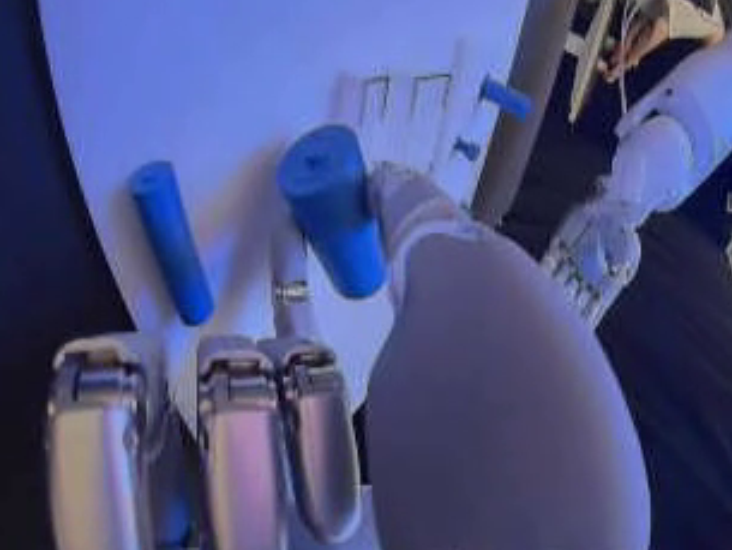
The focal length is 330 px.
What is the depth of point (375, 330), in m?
0.32
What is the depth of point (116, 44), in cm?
6.3
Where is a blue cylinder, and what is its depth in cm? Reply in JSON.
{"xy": [154, 186], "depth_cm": 8.0}
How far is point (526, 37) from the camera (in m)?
0.31
